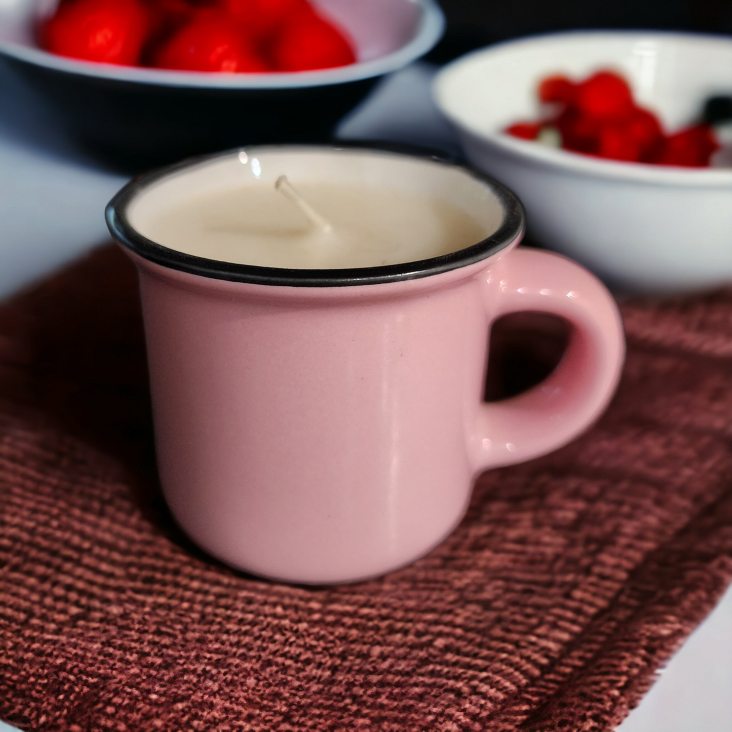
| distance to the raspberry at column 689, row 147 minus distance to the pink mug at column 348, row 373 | 138 mm |
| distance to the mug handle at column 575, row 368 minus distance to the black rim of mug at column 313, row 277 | 50 mm |
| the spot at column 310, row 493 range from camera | 264 mm |
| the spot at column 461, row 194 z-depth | 283 mm |
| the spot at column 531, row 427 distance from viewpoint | 290 mm |
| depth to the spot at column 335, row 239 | 270 mm |
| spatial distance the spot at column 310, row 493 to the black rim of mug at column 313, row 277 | 49 mm |
